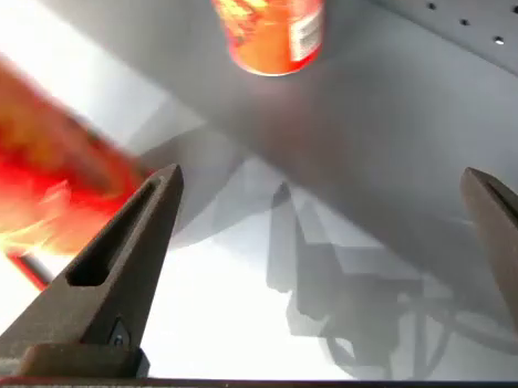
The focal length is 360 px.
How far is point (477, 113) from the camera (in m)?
0.25
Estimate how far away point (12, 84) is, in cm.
13.0
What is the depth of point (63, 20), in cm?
31.6
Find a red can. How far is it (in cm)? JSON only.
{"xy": [271, 18], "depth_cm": 21.8}
